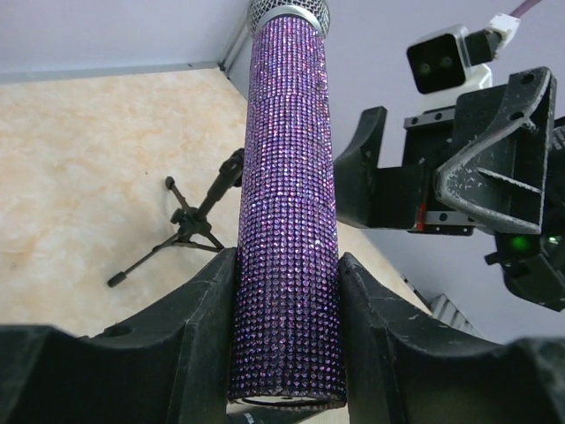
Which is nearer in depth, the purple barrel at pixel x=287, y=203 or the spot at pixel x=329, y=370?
Going with the spot at pixel x=329, y=370.
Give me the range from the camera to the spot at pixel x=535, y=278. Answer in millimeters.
316 mm, roughly.
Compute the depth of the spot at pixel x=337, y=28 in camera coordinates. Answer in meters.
The spot at pixel x=337, y=28 sits about 0.758 m away.
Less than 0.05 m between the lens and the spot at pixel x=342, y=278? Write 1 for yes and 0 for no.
0
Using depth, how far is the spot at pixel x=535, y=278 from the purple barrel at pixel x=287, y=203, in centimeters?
Around 28.5 cm.
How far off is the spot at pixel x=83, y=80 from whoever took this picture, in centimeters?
Somewhere near 62.1 cm.
